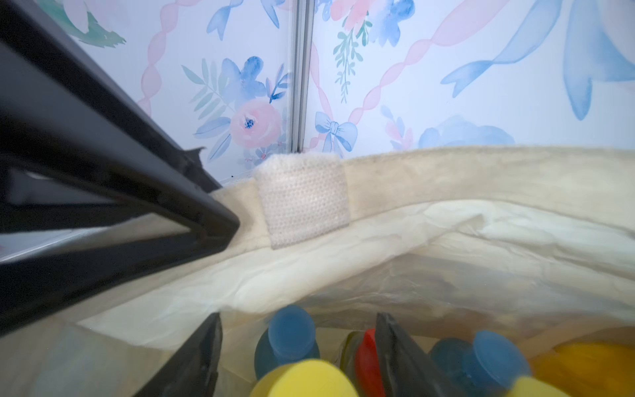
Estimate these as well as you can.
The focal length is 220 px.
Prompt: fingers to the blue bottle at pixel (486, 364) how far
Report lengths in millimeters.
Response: From the end effector fingertips to the blue bottle at pixel (486, 364) it is 139 millimeters.

